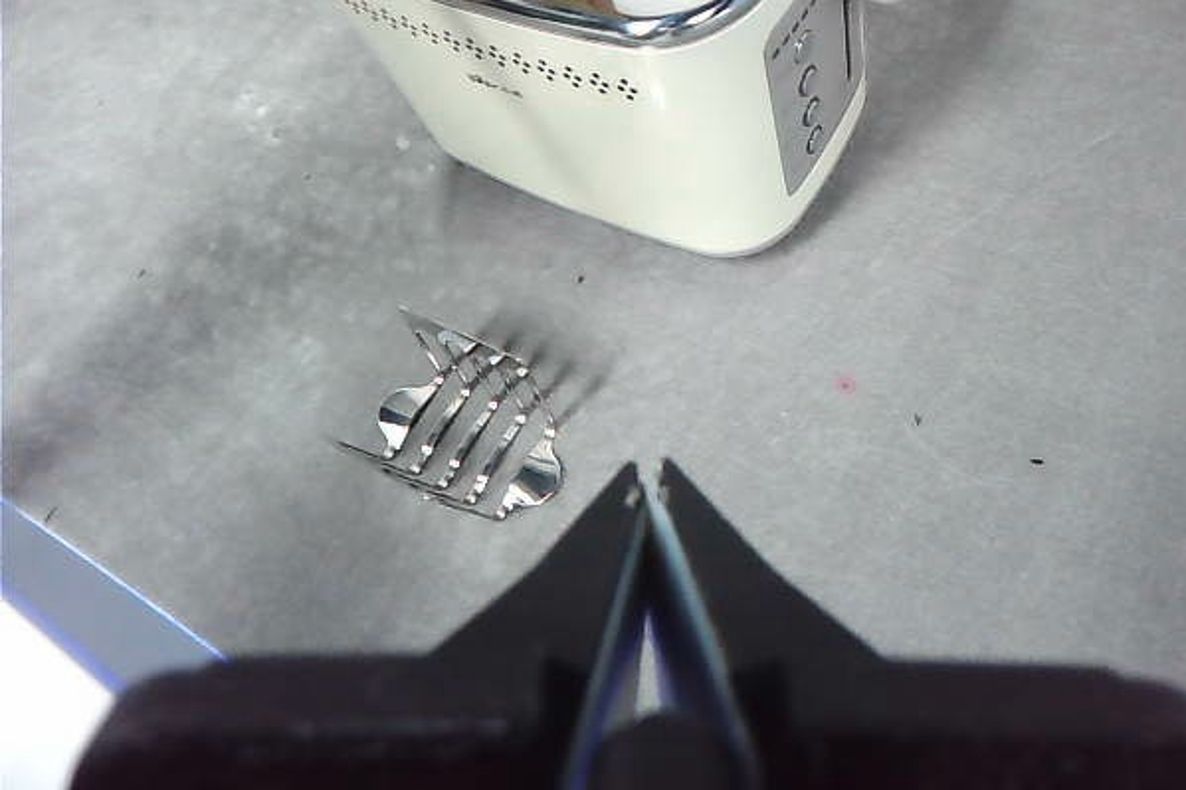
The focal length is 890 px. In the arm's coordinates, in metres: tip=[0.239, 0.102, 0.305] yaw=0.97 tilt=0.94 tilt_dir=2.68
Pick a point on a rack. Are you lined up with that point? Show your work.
Rack: at (466, 426)
Going straight down, the gripper lands at: (775, 753)
Gap right in the picture: about -0.151 m
Gap up in the picture: about 0.155 m
Picture right, in the arm's axes = (cos(yaw), sin(yaw)) = (cos(0.97), sin(0.97)) = (0.565, 0.825)
Picture up, in the arm's axes = (-sin(yaw), cos(yaw)) = (-0.825, 0.565)
Move = gap right * picture right + gap up * picture up = -0.151 * (0.565, 0.825) + 0.155 * (-0.825, 0.565) = (-0.213, -0.037) m
New position = tip + move = (0.239, 0.102) + (-0.213, -0.037) = (0.026, 0.065) m
Length of the move = sqrt((-0.213)^2 + (-0.037)^2) = 0.216 m
Lined up (within 0.02 m)? 0.216 >= 0.02, so no
